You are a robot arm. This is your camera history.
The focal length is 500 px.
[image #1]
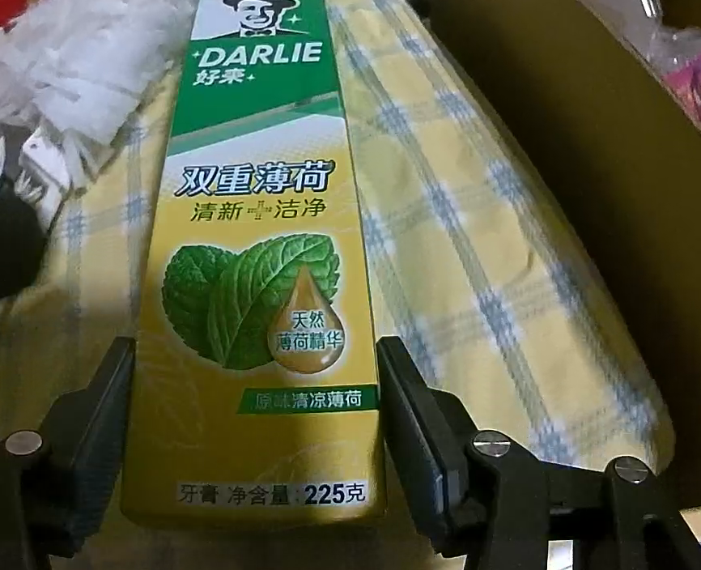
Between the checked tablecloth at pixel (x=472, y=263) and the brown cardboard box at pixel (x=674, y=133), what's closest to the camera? The brown cardboard box.
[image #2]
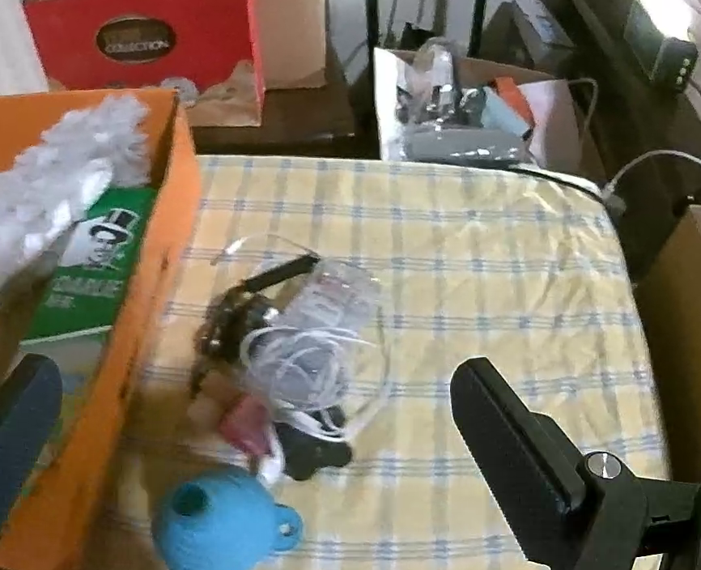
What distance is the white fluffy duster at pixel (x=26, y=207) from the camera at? About 261 millimeters.
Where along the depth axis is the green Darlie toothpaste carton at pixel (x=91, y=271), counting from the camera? About 266 millimeters.
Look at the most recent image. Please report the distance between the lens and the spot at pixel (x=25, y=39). About 444 millimeters.
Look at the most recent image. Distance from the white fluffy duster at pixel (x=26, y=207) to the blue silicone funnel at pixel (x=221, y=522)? About 222 millimeters.
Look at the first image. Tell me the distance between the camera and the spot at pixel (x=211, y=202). About 128 millimeters.
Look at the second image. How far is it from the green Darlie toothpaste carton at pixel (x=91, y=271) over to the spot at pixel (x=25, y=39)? About 402 millimeters.
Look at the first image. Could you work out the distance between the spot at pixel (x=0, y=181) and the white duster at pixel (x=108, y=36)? About 81 millimeters.
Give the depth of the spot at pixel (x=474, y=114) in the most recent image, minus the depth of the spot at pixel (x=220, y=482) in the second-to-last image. 576 millimeters.
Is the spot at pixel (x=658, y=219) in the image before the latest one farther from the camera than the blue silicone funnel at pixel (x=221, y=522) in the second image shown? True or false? False.
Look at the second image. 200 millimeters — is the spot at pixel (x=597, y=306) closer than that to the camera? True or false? False.
